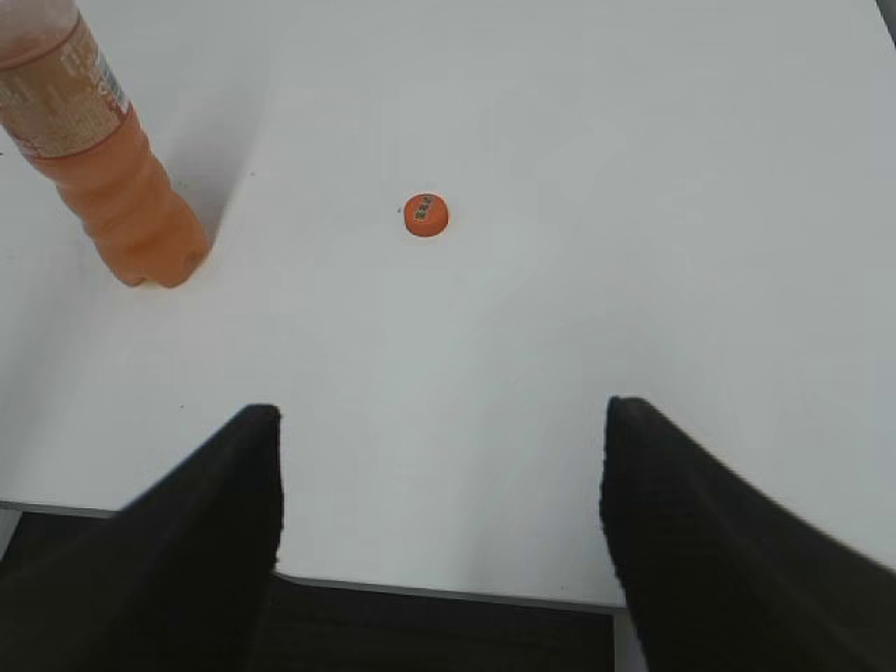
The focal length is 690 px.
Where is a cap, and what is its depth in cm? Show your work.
Position in the image: (423, 213)
Endpoints: (403, 215), (448, 215)
Span in the image = 448 - 403 = 45 px
Real span ~ 2.9 cm
Depth = focal length * real span / span in the image = 690 * 2.9 / 45 = 44.5 cm
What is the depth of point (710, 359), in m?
0.389
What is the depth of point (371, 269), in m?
0.440
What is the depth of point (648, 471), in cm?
9.7
